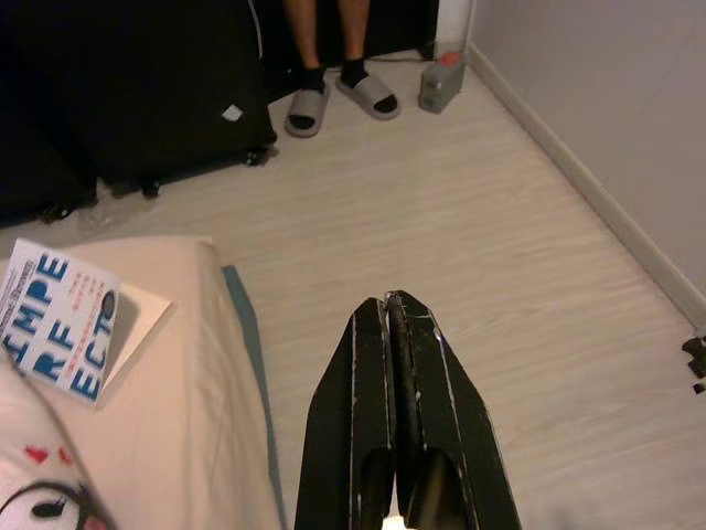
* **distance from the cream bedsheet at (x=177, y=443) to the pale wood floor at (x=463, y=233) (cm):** 84.4
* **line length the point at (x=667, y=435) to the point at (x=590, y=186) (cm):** 58.6
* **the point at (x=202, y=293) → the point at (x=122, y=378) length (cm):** 14.3
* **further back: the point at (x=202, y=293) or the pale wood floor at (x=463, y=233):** pale wood floor at (x=463, y=233)
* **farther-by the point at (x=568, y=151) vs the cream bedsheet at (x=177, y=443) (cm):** 71.4
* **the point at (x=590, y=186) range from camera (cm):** 113.4
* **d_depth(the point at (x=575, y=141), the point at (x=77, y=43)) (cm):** 23.8
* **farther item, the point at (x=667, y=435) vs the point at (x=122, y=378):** point at (x=667, y=435)
